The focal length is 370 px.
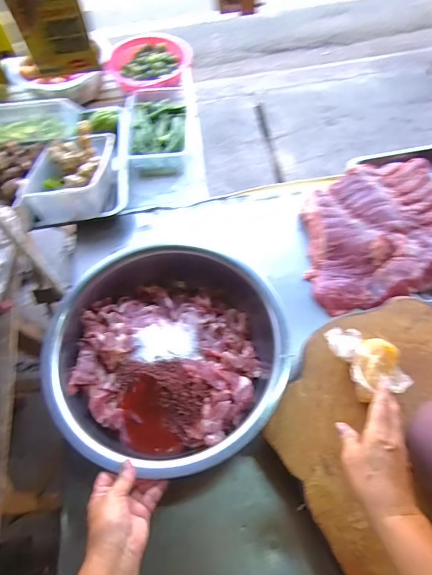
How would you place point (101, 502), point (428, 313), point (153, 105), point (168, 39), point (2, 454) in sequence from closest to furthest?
point (101, 502)
point (2, 454)
point (428, 313)
point (153, 105)
point (168, 39)

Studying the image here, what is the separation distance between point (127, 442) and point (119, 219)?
496mm

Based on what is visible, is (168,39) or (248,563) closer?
(248,563)

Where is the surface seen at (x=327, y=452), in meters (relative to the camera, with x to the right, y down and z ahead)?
(0.160, 0.236, 0.524)

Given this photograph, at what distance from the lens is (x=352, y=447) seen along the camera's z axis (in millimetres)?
440

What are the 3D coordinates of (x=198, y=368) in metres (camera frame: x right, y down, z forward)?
(-0.028, 0.130, 0.588)

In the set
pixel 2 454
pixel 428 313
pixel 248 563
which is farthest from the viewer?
pixel 428 313

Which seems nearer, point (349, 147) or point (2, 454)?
point (2, 454)

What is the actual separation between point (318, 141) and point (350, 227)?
5.058ft

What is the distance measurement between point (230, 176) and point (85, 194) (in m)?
1.257

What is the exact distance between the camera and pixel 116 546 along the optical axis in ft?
1.283

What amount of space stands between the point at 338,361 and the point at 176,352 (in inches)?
10.25

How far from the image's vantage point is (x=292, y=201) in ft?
2.734

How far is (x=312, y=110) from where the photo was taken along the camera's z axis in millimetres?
2057

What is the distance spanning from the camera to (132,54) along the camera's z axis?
1078 millimetres

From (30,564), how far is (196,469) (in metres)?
1.041

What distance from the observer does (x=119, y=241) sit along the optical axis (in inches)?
33.68

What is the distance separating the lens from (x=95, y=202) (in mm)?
794

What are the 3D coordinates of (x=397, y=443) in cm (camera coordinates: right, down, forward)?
(21.1, 18.2, 42.6)

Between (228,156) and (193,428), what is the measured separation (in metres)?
1.700

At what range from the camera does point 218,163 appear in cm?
197.4

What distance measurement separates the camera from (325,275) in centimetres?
75.1

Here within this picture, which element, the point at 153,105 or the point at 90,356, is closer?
the point at 90,356
